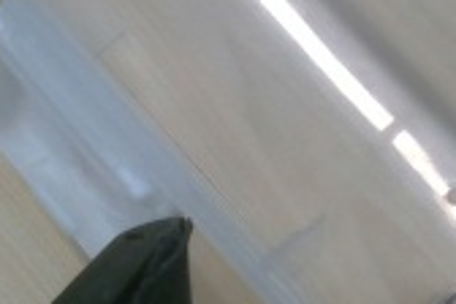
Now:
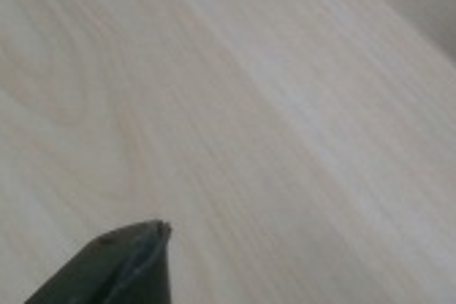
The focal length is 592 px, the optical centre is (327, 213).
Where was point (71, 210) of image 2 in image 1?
out of view
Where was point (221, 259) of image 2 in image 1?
out of view
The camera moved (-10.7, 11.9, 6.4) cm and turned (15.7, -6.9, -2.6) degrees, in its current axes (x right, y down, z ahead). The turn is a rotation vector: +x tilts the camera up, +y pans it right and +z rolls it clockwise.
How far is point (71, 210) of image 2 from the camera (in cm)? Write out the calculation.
Same point in image 1: out of view, so can't triangulate
Depth ≈ 15.8 cm
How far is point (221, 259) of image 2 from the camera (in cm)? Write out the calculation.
Same point in image 1: out of view, so can't triangulate
Depth ≈ 14.9 cm
